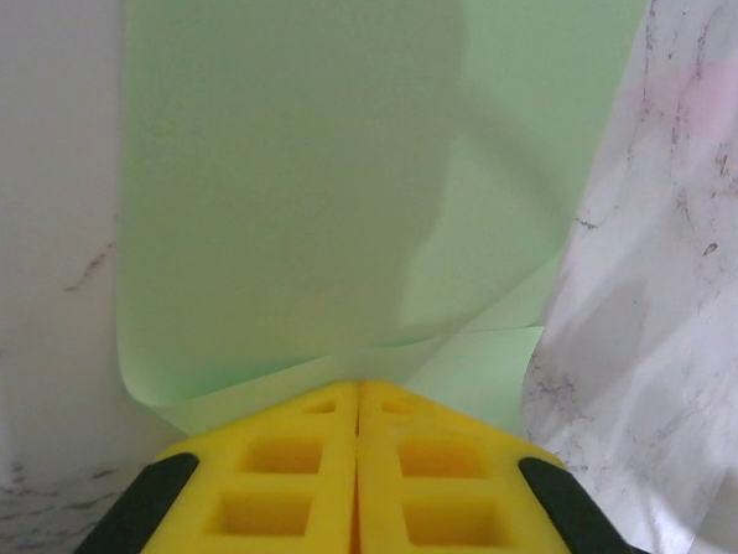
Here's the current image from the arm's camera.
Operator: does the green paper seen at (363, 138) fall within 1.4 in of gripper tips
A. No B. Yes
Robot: A
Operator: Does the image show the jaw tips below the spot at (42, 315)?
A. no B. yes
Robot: B
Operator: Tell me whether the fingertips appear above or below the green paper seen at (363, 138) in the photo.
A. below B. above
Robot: A
